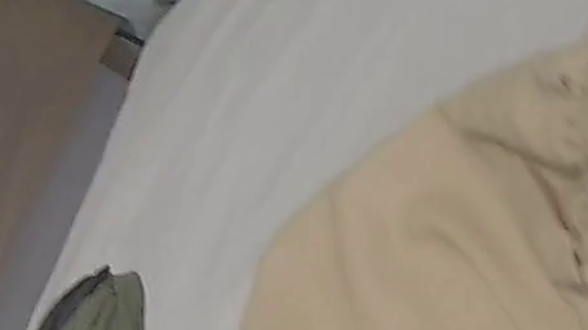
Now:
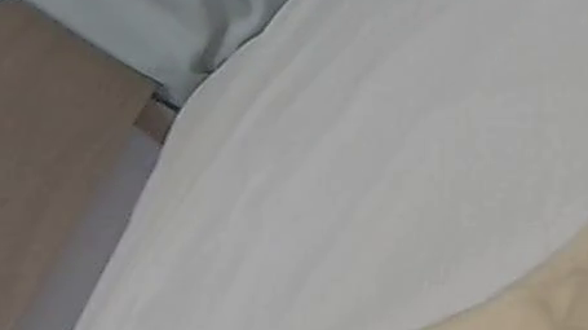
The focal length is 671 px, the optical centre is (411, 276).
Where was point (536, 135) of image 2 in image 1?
[494, 8]
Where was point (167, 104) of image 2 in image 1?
[132, 38]
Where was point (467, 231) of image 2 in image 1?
[432, 101]
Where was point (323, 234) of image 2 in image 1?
[297, 129]
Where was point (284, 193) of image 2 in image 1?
[257, 99]
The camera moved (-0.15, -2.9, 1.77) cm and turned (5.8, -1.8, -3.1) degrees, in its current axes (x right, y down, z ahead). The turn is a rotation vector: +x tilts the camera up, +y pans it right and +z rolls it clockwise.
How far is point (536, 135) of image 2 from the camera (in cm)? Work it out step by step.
Same point in image 1: (494, 8)
Lens distortion: too large to triangulate
Estimated depth: about 29.7 cm
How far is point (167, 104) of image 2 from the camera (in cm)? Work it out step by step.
Same point in image 1: (132, 38)
Lens distortion: too large to triangulate
Estimated depth: about 140.3 cm
